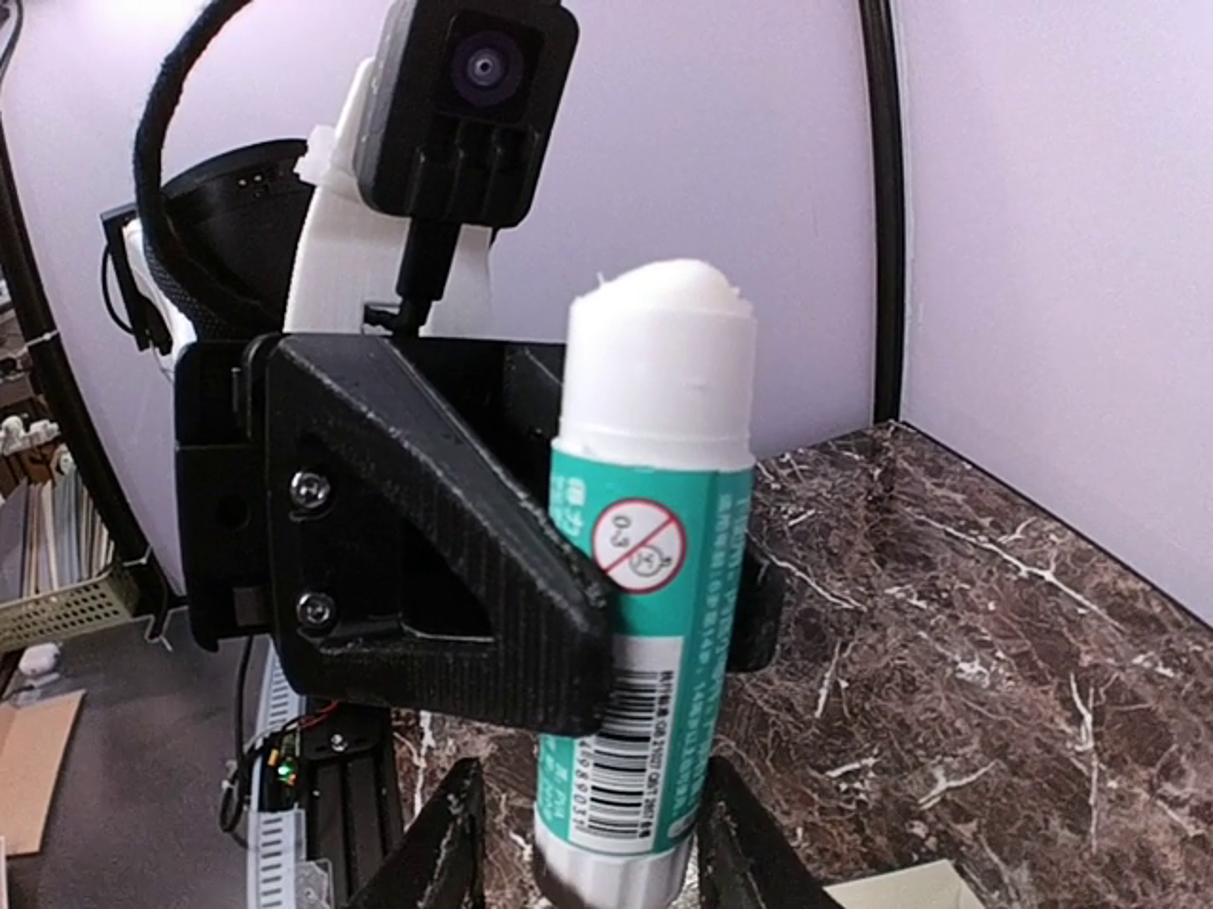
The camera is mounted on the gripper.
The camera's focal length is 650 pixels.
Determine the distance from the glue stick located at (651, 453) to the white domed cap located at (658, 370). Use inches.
0.3 inches
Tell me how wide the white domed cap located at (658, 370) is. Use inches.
0.8 inches
